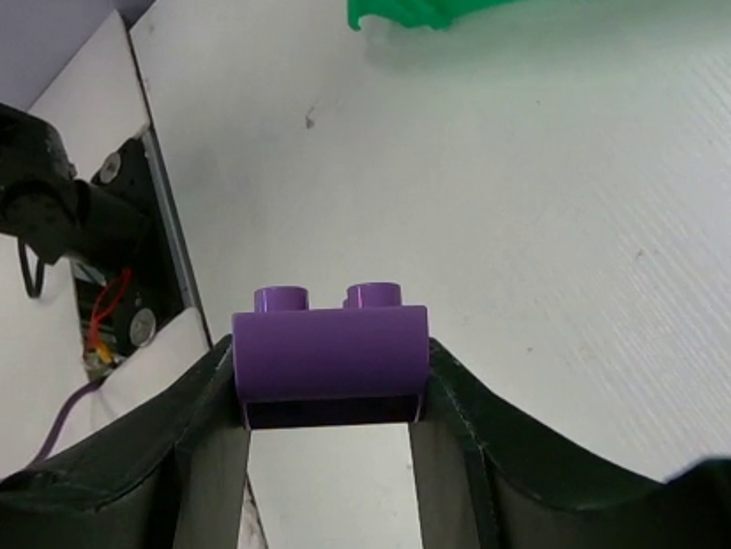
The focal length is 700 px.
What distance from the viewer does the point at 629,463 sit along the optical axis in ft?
1.01

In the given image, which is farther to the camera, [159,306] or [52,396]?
[52,396]

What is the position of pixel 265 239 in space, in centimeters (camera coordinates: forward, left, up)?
(48.3, 7.0, 2.5)

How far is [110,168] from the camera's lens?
61.3cm

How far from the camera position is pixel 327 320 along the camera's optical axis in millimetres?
124

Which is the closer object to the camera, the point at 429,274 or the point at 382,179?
the point at 429,274

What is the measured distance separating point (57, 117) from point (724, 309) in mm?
665

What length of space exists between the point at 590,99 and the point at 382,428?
20.8 centimetres

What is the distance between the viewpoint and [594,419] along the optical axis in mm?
322

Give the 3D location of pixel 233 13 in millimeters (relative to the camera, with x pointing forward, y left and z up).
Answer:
(588, 114, 226)

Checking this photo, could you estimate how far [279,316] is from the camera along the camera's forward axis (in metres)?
0.12

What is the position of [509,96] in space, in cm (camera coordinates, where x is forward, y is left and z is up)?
(39.8, -8.2, 10.2)

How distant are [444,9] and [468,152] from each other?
9.6 centimetres

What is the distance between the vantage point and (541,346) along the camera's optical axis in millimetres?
346

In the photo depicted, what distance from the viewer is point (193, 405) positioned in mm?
101

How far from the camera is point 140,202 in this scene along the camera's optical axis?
1.877 ft

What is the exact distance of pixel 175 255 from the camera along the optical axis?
1.752 feet

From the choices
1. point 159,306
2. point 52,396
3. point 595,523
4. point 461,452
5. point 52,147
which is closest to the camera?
point 595,523

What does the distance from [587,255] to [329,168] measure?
0.19 metres

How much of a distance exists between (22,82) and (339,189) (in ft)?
1.60

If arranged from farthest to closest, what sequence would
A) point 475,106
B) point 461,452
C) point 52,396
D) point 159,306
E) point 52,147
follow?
point 52,396 → point 159,306 → point 52,147 → point 475,106 → point 461,452

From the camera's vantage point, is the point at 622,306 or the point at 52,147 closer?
the point at 622,306

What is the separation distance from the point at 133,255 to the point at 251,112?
148 mm
